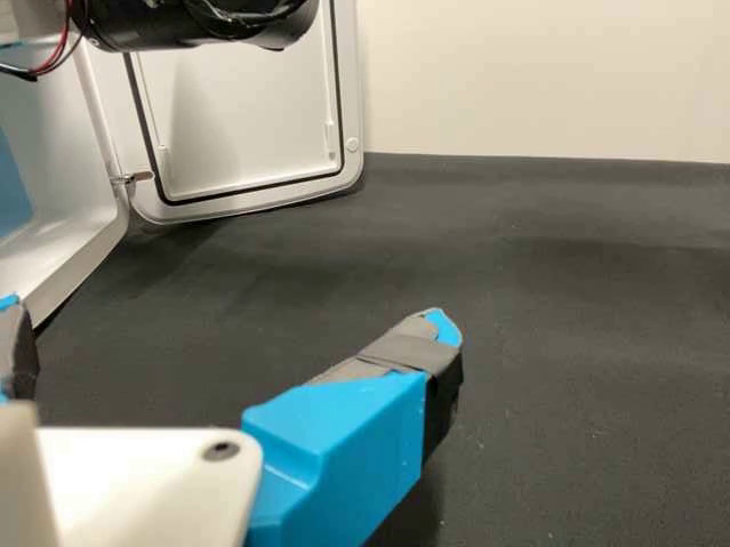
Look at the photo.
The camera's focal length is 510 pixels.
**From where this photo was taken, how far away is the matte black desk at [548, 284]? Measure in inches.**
roughly 16.3 in

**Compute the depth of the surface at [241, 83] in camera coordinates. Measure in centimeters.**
roughly 52.9 cm

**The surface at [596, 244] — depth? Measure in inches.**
roughly 18.7 in

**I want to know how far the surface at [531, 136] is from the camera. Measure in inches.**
roughly 28.0 in

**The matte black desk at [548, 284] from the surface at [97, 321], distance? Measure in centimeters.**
roughly 35.4 cm

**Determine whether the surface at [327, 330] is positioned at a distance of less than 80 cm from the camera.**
yes

